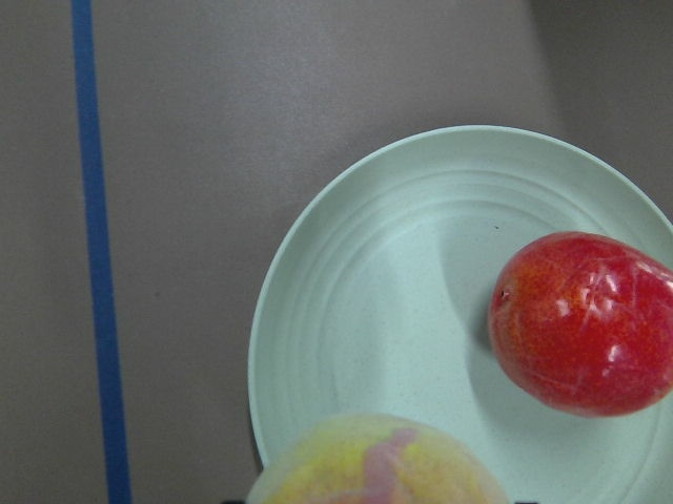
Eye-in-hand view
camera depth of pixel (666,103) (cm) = 30
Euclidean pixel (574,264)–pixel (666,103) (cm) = 17
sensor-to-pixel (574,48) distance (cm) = 30
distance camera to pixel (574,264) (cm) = 20
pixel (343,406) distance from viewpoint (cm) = 24
